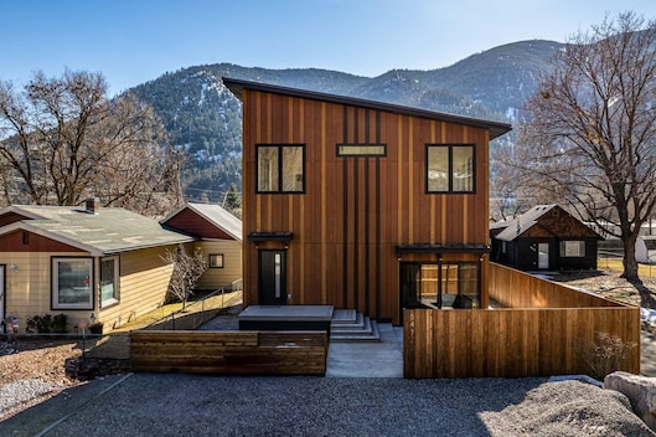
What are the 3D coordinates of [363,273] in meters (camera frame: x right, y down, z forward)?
(1.09, 1.65, 12.06)

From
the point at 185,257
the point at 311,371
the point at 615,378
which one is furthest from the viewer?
the point at 185,257

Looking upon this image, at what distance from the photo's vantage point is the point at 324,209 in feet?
40.2

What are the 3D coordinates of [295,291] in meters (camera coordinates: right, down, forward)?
(-0.94, 2.17, 12.17)

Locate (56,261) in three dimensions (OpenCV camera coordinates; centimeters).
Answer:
(-788, 124, 1224)

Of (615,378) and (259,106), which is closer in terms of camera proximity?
(615,378)

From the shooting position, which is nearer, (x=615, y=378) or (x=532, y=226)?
(x=615, y=378)

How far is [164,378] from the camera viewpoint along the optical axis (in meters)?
8.29

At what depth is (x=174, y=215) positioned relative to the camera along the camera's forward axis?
2004 centimetres

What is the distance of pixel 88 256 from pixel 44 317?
2120 mm

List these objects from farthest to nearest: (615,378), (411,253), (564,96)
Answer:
(564,96) > (411,253) > (615,378)

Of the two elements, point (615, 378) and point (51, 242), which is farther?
point (51, 242)

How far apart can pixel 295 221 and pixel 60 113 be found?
18.7m

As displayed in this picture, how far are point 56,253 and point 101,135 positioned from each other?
1523 centimetres

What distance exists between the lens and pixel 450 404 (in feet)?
22.3

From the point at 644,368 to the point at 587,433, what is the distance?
4.89 m

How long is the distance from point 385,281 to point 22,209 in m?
11.4

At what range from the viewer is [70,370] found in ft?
30.4

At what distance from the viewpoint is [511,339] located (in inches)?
313

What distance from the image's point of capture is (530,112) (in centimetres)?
2185

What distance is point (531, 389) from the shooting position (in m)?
7.22

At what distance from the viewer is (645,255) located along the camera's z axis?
96.9 ft

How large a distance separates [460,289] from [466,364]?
408cm
